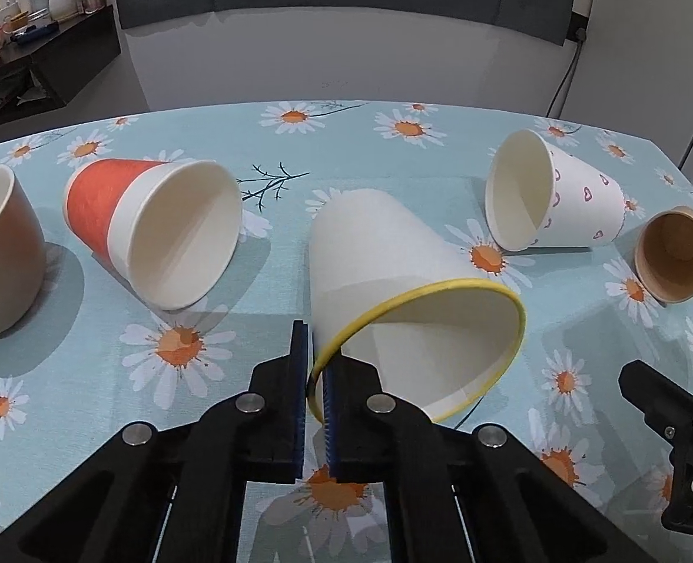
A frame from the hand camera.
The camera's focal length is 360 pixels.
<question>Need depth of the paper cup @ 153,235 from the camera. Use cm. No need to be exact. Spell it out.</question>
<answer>fourteen centimetres</answer>
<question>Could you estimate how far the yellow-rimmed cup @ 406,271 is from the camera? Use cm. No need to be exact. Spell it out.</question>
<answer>eleven centimetres</answer>
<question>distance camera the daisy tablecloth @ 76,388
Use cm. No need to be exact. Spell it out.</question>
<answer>fourteen centimetres</answer>
